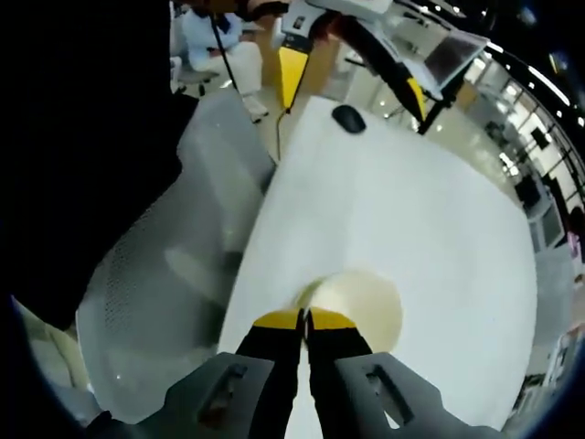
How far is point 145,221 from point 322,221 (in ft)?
0.771

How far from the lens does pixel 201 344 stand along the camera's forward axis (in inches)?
7.75

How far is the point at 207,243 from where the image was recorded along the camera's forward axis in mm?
223

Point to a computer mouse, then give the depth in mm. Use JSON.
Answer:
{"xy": [349, 119], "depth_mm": 387}

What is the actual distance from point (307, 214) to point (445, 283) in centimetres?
29.0

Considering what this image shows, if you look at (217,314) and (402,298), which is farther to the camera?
(402,298)

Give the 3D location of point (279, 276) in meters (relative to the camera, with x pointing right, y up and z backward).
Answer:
(-0.031, -0.071, -0.251)

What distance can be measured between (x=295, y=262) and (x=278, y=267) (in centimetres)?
2.5

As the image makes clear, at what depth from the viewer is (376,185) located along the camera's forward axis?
1.119ft

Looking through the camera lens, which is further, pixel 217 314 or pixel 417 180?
pixel 417 180

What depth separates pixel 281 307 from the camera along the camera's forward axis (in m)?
0.236

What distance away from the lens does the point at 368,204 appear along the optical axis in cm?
32.0

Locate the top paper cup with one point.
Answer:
[357,306]

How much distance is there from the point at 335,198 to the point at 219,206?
18.1 cm

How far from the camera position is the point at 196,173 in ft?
0.635

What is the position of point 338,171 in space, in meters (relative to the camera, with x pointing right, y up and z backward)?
(0.065, 0.094, -0.340)

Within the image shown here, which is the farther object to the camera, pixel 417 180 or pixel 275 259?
pixel 417 180

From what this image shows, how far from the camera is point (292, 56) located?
0.301 feet

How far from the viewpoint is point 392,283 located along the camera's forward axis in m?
0.268
